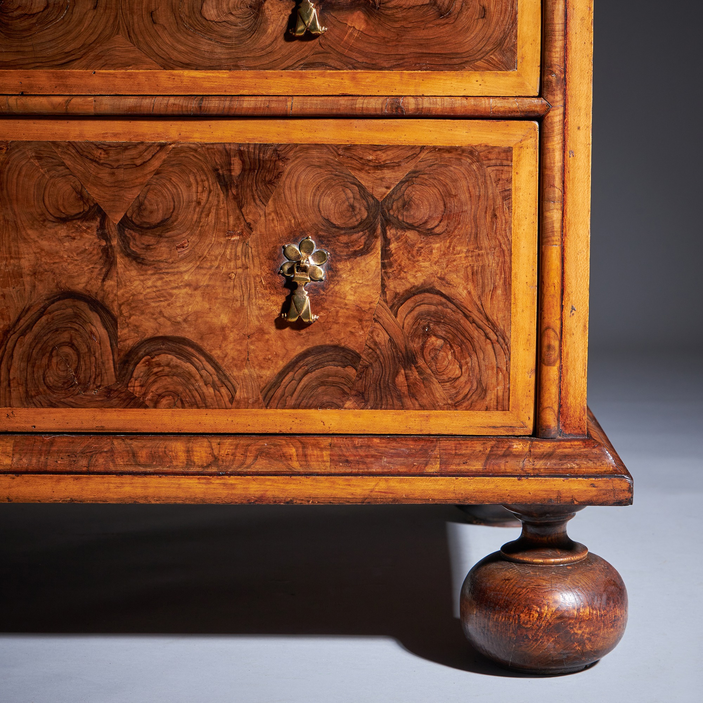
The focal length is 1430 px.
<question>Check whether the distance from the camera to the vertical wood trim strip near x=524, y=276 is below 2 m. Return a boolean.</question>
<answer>True</answer>
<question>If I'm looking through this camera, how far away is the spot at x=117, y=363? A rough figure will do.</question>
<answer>105 cm</answer>
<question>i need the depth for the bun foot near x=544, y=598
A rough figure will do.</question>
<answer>104 cm</answer>
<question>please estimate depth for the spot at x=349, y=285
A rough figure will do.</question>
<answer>104 cm</answer>
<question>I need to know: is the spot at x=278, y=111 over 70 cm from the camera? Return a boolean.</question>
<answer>True</answer>
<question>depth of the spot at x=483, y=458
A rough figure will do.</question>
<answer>104 cm</answer>
